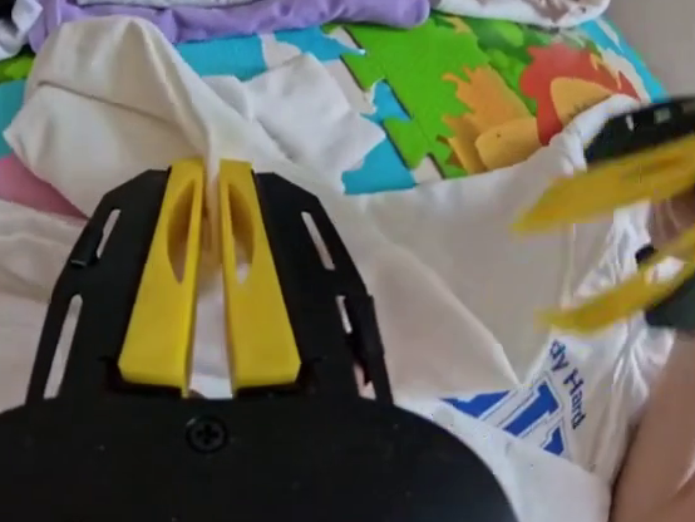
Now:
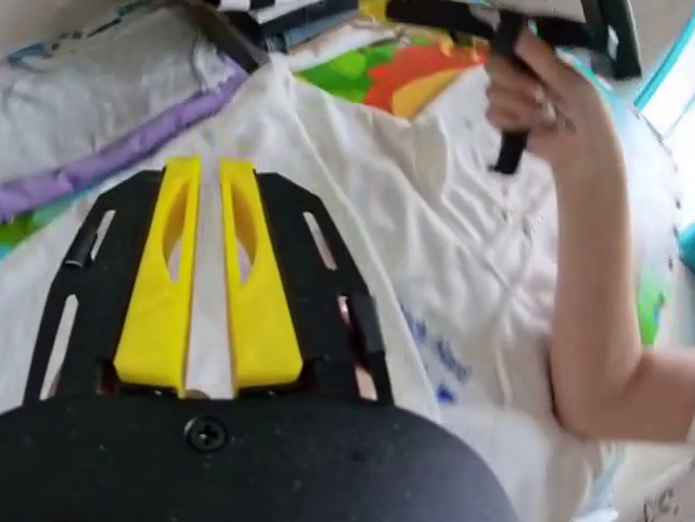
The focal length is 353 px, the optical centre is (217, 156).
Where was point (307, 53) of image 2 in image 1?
[474, 0]
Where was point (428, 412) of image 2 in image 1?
[542, 454]
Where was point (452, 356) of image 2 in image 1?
[579, 396]
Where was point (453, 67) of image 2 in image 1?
[602, 84]
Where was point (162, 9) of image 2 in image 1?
out of view
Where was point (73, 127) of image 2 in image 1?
out of view
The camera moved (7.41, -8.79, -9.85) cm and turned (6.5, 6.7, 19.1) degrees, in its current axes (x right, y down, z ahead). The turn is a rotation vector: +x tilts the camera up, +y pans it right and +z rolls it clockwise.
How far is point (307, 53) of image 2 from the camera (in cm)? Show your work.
Same point in image 1: (474, 0)
Lens distortion: too large to triangulate
Depth ≈ 51.1 cm
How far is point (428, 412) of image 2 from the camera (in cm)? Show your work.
Same point in image 1: (542, 454)
Lens distortion: too large to triangulate
Depth ≈ 22.2 cm
